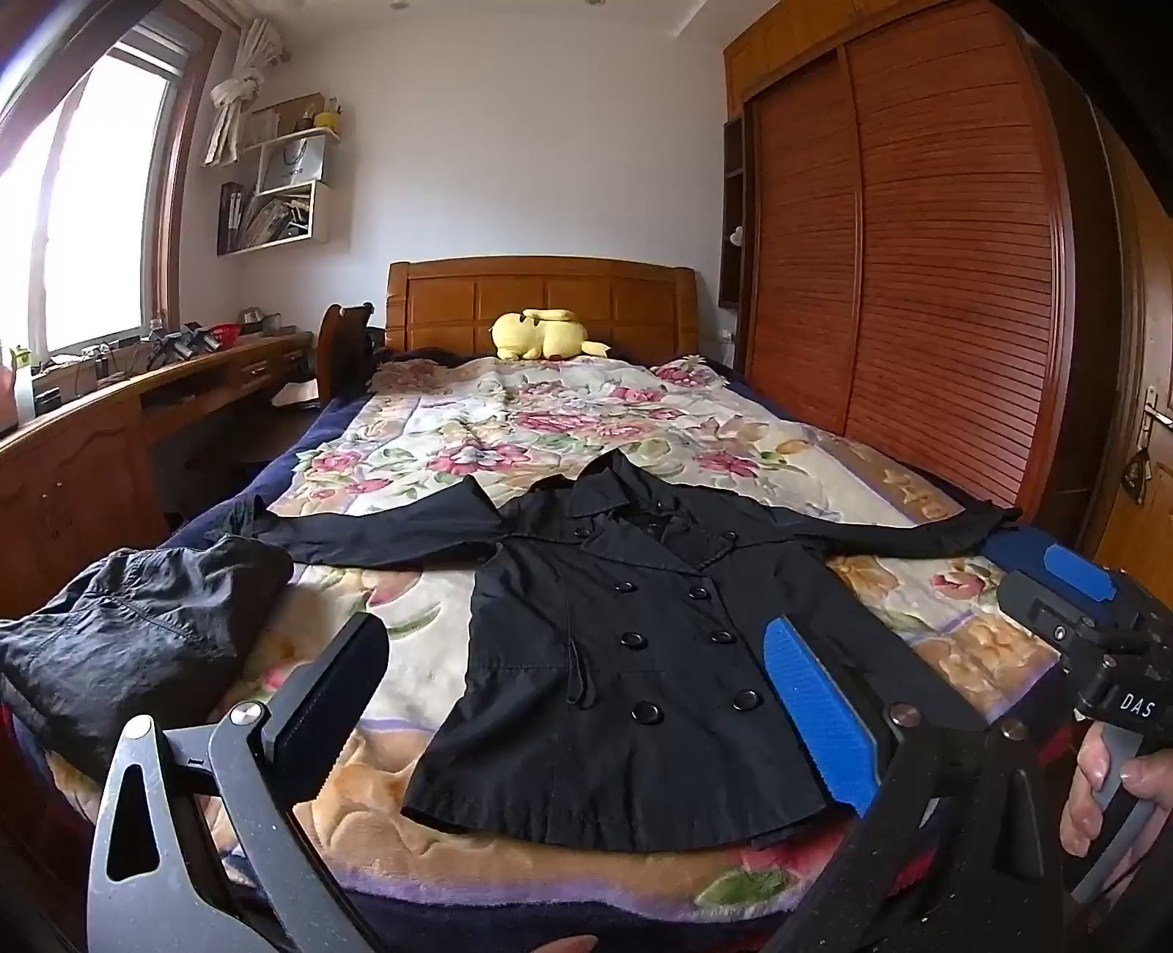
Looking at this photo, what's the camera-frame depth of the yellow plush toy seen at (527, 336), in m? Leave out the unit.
1.638
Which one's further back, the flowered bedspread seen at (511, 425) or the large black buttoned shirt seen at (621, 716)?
flowered bedspread
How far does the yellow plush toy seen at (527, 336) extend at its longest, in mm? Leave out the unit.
361
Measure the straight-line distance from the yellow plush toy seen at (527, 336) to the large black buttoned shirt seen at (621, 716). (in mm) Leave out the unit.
1538
